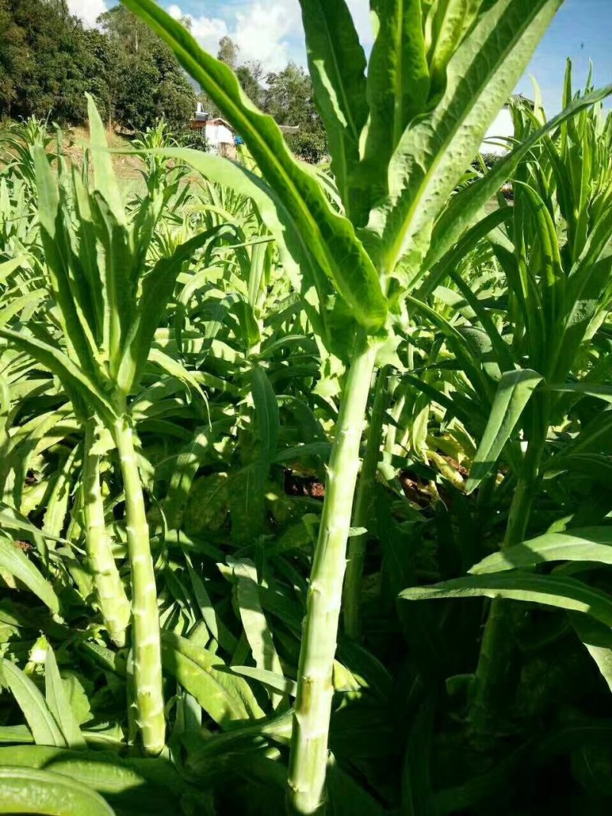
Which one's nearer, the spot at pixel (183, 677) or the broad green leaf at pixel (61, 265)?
broad green leaf at pixel (61, 265)

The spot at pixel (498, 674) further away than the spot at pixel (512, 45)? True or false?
true

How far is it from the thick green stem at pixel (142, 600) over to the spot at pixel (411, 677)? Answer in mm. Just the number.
384

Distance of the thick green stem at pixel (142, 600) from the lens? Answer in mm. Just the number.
895

